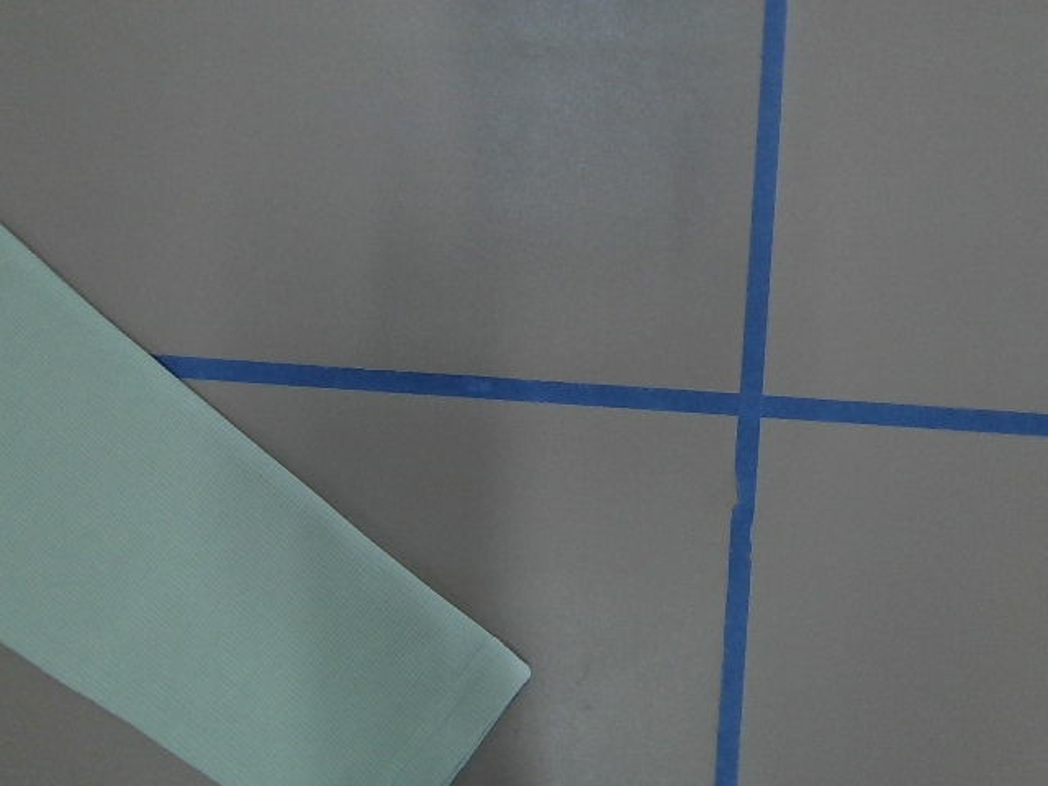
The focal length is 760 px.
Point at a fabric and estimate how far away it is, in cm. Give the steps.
Pixel: (180, 580)
Endpoints: (72, 687), (266, 456)
Size in the image = √((266 − 72)² + (687 − 456)²) = 302 px
Actual size ≈ 13.6 cm
Depth = focal length × actual size / size in the image = 760 × 13.6 / 302 = 34.2 cm
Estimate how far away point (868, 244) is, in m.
0.336
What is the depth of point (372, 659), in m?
0.337
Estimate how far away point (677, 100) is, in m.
0.340
